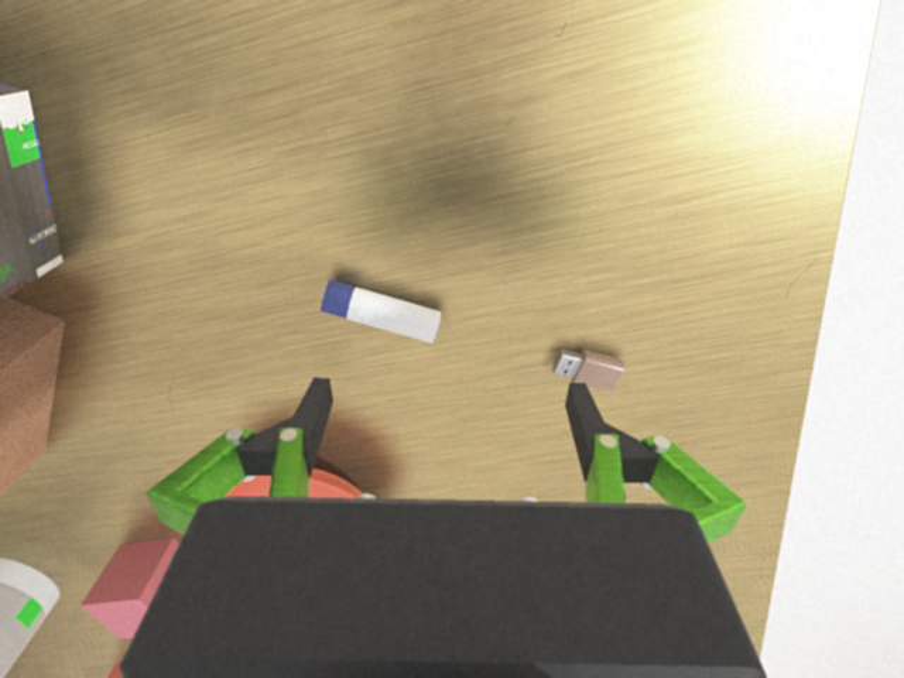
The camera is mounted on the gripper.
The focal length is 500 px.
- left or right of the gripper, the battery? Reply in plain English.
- With the gripper as reference, the battery sits to the left.
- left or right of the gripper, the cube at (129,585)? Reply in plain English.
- With the gripper as reference, the cube at (129,585) sits to the left.
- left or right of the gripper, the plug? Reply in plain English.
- With the gripper as reference, the plug sits to the right.
